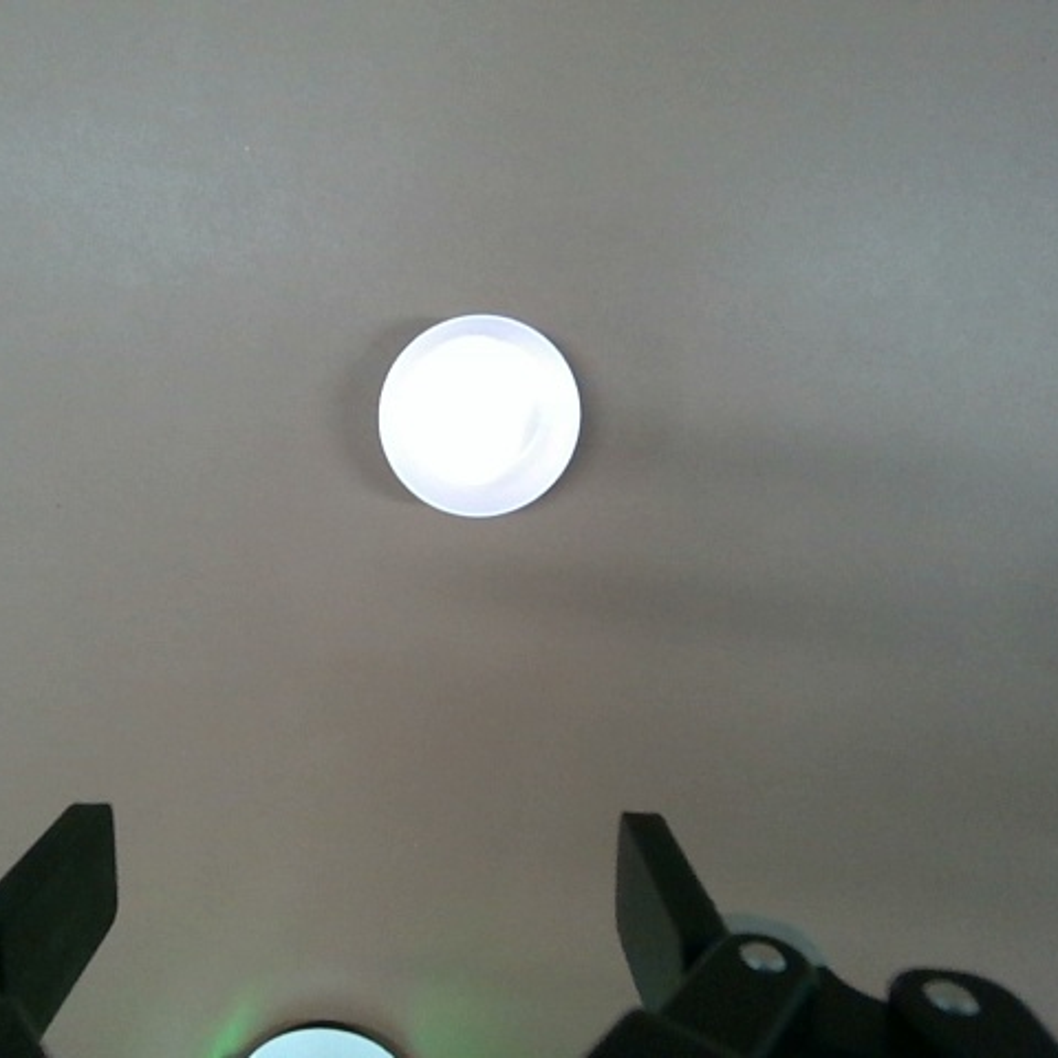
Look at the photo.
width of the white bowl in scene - 0.13 m.
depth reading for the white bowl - 0.54 m.
